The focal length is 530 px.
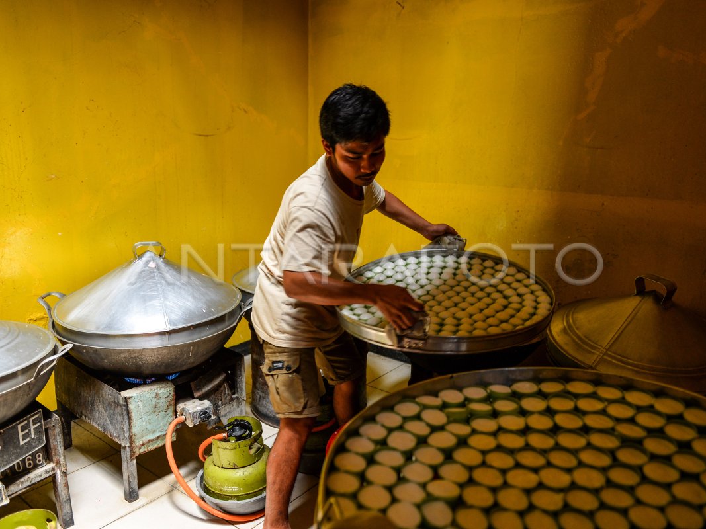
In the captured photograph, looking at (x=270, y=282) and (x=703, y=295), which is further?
(x=703, y=295)

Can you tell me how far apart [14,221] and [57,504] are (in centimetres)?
129

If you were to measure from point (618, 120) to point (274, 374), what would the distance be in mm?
2043

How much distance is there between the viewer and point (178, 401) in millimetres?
2382

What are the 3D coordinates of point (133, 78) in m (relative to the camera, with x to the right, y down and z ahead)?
(-1.17, -0.99, 2.86)

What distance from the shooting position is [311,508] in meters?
2.30

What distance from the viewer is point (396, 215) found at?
2.41m

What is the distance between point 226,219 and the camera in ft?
11.5

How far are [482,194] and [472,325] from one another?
146 centimetres

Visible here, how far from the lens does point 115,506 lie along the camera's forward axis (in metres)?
2.30

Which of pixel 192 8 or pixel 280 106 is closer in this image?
pixel 192 8

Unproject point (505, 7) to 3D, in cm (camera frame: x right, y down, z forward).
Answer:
(83, -140, 288)

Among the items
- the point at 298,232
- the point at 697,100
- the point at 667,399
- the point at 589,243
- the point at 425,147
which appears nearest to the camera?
the point at 667,399

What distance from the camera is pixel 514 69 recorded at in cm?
290

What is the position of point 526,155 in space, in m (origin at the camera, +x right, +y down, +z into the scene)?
(0.96, -0.60, 2.94)

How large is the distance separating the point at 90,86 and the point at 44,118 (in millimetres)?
284

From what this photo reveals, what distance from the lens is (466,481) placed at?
3.77 feet

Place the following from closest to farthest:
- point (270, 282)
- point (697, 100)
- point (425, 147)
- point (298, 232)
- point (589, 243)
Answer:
point (298, 232)
point (270, 282)
point (697, 100)
point (589, 243)
point (425, 147)

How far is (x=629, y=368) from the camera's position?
6.23 ft

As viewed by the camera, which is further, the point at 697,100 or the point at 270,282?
the point at 697,100

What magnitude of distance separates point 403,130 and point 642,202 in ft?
4.91

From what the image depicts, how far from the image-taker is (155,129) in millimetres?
3017

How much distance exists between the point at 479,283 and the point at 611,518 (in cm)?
124
